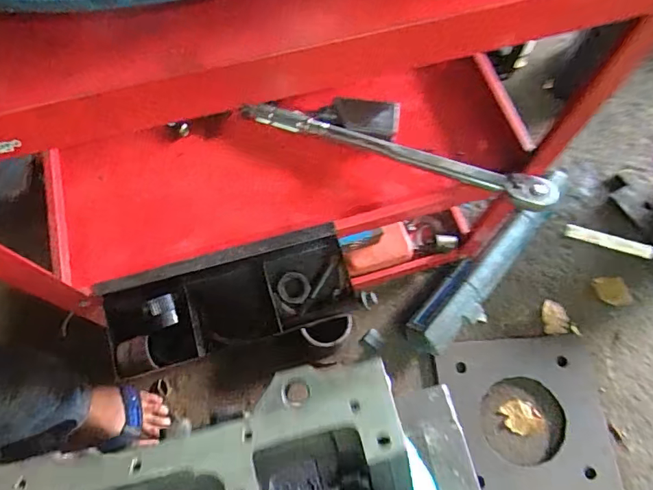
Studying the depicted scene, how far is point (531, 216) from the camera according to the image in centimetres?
95.9

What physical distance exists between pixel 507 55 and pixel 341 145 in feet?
2.143

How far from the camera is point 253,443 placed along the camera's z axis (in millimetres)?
279

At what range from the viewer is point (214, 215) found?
65.0 cm

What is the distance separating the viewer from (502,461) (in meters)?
0.849

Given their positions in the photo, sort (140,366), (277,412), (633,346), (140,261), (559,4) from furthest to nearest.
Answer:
1. (633,346)
2. (140,261)
3. (140,366)
4. (559,4)
5. (277,412)

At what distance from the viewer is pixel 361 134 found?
0.646 m

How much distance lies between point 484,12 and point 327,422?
0.291 m

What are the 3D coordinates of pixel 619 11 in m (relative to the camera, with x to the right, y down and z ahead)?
(0.227, -0.181, 0.359)

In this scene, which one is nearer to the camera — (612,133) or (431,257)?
(431,257)

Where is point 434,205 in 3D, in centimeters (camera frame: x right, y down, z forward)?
(14.2, -5.2, 61.0)

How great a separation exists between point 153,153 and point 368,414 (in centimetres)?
51.9

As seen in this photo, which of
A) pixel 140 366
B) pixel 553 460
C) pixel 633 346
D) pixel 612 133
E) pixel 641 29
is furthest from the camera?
pixel 612 133

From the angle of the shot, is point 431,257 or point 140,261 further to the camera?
point 431,257

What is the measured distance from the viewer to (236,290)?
0.625 m

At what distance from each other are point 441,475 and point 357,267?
0.396 m

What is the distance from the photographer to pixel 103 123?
31.2 centimetres

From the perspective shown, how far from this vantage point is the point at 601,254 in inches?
39.81

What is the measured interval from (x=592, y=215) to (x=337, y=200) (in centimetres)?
69.2

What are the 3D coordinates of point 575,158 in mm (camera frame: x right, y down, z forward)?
(581, -201, 1080)

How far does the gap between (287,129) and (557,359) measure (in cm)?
68.4

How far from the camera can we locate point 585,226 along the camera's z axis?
3.325 ft

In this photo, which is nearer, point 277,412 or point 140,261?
point 277,412
